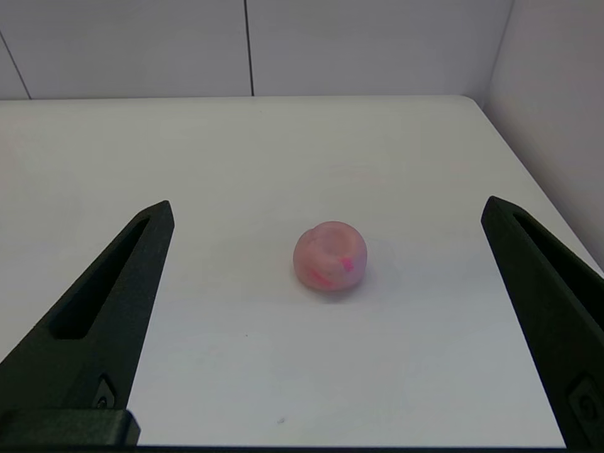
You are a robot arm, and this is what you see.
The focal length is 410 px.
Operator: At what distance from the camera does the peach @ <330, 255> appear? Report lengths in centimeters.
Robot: 33.9 cm.
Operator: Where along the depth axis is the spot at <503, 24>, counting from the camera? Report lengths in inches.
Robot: 24.8 in.
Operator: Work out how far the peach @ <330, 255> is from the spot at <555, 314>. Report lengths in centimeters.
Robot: 25.2 cm.
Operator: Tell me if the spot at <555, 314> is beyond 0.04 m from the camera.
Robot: Yes.
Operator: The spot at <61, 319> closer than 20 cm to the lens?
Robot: Yes.
